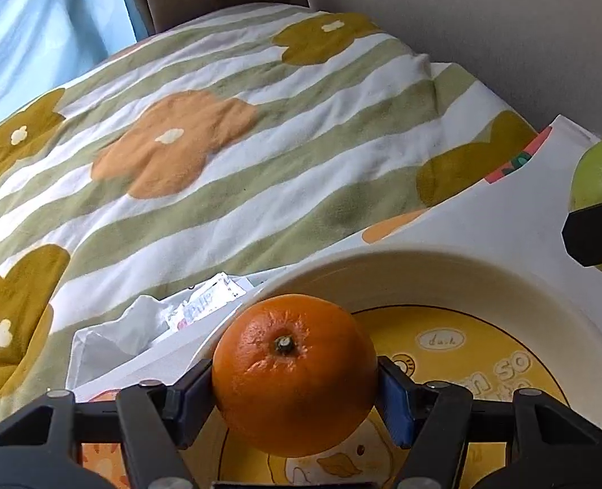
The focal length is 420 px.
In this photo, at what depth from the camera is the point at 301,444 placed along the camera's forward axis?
0.120 meters

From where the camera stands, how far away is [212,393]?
0.415 feet

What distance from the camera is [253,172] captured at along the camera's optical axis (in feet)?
1.908

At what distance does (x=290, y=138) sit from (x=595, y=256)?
553mm

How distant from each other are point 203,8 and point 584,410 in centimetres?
132.7

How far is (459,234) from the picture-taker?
23.7 centimetres

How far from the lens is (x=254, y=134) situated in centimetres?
64.2

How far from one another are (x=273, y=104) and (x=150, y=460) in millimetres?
674

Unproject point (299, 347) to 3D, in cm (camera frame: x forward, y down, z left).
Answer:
(12.2, 3.0, 0.0)

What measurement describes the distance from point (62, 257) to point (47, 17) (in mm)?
977

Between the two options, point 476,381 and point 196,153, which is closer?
point 476,381

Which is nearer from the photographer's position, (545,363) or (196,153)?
(545,363)

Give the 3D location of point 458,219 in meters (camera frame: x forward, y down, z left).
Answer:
(0.245, -0.016, -0.095)

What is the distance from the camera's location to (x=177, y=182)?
596 mm

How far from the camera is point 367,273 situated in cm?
19.7

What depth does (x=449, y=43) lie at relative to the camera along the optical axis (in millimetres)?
837

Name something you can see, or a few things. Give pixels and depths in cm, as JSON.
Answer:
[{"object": "striped flower quilt", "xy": [189, 151], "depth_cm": 63.4}, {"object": "cream bowl", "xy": [585, 332], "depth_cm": 15.1}]

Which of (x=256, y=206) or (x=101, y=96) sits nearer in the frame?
(x=256, y=206)
